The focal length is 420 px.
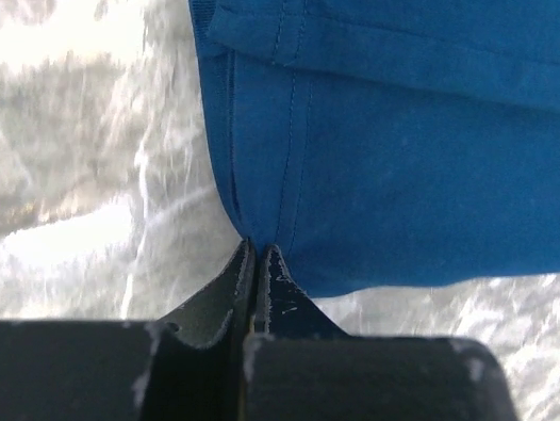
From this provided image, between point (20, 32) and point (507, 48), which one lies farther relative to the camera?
point (507, 48)

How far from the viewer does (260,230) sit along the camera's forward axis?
0.502 ft

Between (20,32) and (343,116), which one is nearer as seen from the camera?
(20,32)

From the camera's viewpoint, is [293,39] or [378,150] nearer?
[293,39]

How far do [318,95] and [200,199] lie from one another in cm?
5.5

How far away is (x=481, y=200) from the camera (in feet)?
0.540

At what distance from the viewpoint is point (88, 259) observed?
0.147 m

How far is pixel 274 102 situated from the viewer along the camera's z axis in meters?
0.140

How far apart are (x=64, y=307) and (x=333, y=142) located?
0.115 meters

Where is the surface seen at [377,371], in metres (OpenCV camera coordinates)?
(0.007, 0.012, 0.032)

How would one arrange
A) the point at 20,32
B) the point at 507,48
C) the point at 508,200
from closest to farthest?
the point at 20,32, the point at 507,48, the point at 508,200

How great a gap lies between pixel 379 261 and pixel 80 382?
144 millimetres

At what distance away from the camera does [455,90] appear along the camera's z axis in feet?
0.475

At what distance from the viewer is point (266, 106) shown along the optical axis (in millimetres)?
139

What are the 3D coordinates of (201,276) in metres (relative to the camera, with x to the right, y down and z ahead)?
(-0.029, 0.025, 0.158)

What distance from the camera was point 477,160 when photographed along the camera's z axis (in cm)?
15.8

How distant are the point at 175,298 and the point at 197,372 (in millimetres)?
117

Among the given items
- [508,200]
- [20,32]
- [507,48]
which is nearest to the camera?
[20,32]

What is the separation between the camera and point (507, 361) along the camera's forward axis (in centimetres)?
20.5

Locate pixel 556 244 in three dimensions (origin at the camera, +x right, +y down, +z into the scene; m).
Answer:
(0.118, 0.015, 0.177)

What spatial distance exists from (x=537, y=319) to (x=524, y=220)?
0.060m

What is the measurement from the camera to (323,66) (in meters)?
0.136

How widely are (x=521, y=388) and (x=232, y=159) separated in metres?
0.192
